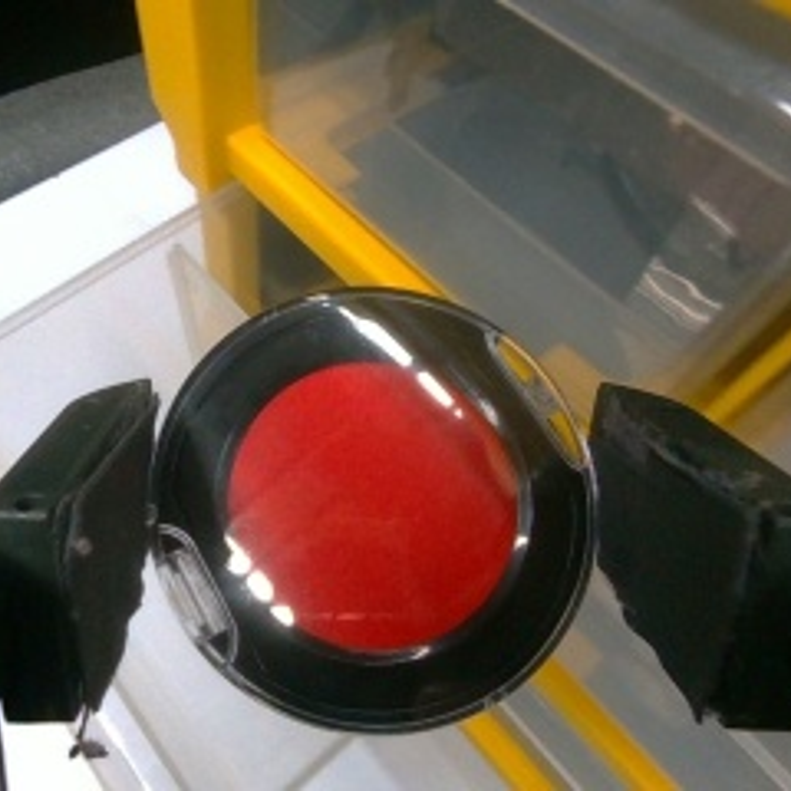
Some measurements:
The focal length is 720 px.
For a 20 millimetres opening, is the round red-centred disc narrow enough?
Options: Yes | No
No
